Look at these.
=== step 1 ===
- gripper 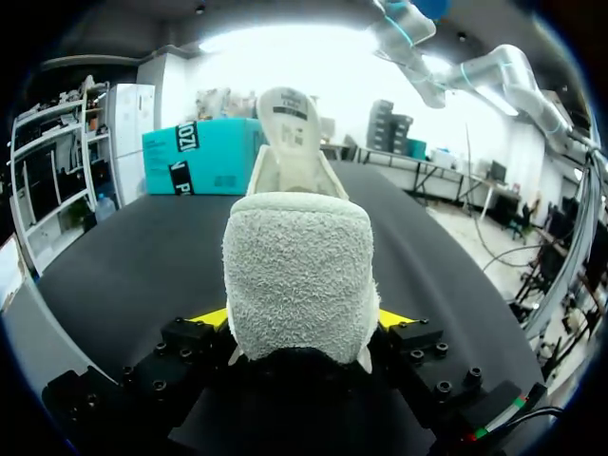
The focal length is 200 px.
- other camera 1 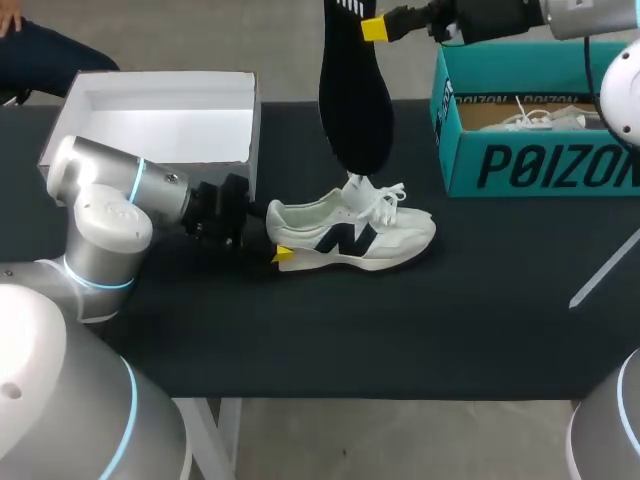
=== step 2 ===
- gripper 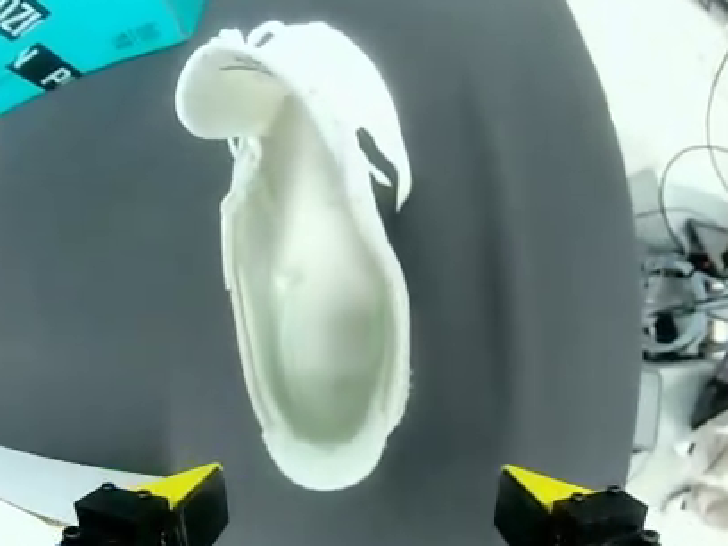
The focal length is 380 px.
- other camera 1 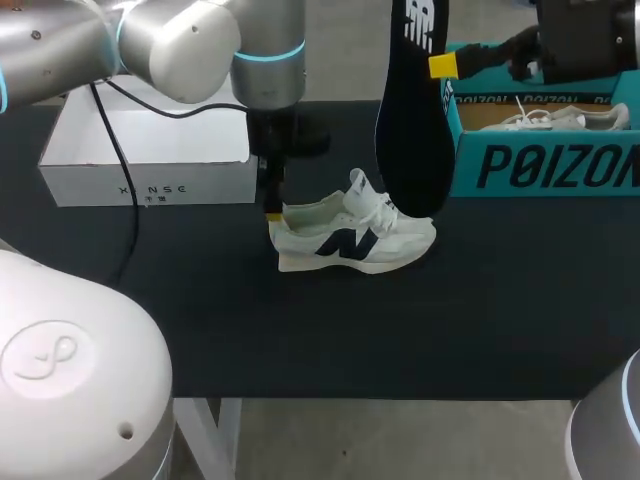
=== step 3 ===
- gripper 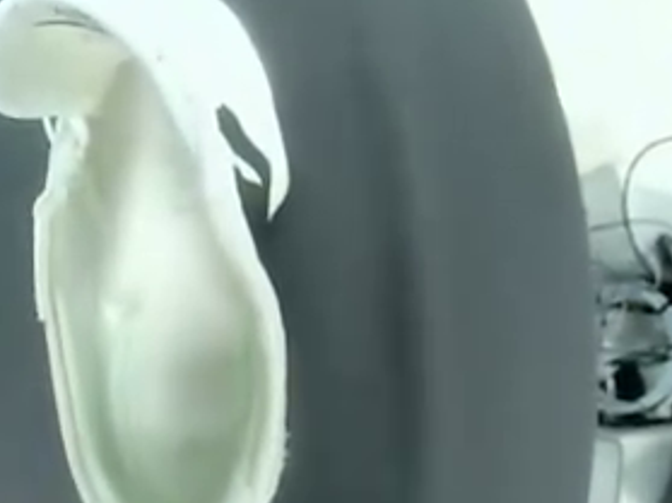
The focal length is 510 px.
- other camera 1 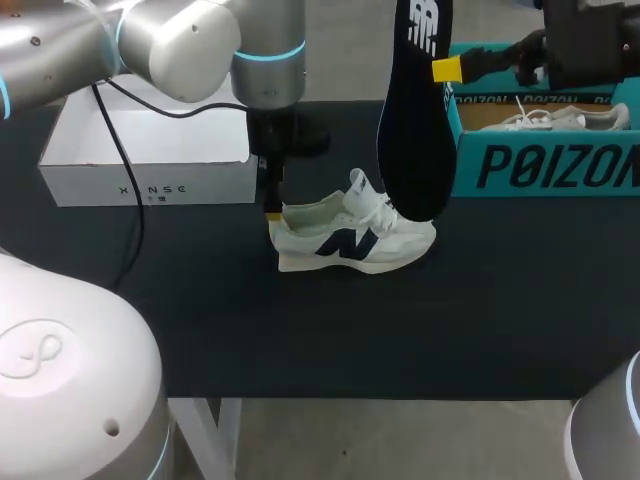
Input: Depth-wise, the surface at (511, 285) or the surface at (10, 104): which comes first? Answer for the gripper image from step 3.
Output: The surface at (10, 104)
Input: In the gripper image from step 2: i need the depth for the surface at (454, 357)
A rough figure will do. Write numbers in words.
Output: Twenty-five centimetres
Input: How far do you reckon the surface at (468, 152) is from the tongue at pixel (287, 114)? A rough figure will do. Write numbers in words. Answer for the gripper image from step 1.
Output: Four hundred one centimetres
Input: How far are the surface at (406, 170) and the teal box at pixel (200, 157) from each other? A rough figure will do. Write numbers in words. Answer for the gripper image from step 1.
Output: Three hundred thirty-six centimetres
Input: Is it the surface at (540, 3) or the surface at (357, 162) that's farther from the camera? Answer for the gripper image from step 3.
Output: The surface at (540, 3)
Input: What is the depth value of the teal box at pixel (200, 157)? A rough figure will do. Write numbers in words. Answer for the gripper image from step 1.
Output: Thirty-four centimetres
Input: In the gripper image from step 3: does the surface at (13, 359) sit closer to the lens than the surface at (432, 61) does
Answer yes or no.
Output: Yes
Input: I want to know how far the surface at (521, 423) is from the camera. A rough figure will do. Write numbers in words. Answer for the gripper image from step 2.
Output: Twenty-four centimetres
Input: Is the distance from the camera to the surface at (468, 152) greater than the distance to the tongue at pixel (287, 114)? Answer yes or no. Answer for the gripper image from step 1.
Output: Yes
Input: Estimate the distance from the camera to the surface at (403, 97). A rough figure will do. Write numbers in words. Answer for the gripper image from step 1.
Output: Two hundred thirty-three centimetres
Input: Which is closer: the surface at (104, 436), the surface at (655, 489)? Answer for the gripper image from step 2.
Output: The surface at (104, 436)
